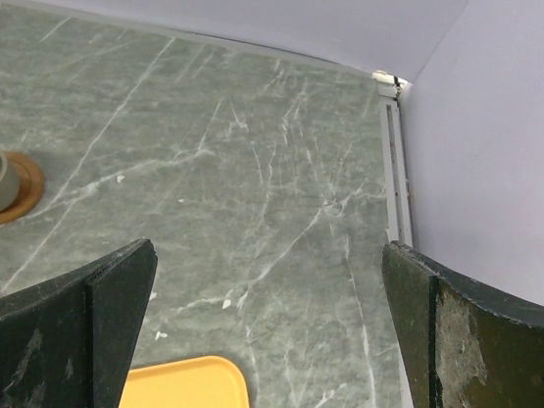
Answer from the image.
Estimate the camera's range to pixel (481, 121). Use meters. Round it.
The depth is 0.44 meters.
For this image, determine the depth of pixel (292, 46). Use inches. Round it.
Depth: 24 inches.
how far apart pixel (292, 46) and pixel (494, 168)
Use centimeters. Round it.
36 centimeters
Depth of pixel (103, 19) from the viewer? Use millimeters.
572 millimeters, roughly.
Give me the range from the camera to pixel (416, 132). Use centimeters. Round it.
Around 59 centimeters.
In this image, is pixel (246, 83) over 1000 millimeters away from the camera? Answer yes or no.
No.
